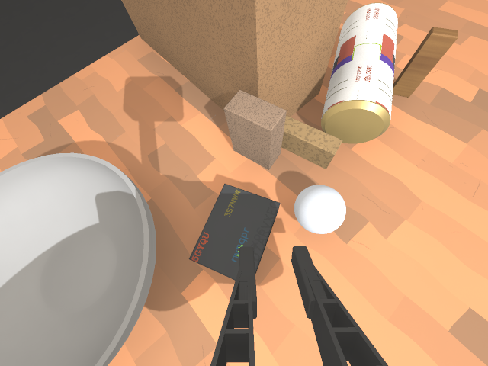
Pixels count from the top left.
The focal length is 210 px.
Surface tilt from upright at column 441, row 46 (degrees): 0
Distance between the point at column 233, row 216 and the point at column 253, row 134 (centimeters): 6.5
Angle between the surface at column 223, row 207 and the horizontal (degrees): 0
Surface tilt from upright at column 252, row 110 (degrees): 90
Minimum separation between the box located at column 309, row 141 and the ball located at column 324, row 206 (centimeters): 2.7
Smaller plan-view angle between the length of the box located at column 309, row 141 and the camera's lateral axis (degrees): 34
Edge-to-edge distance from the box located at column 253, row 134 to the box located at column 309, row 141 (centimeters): 0.6
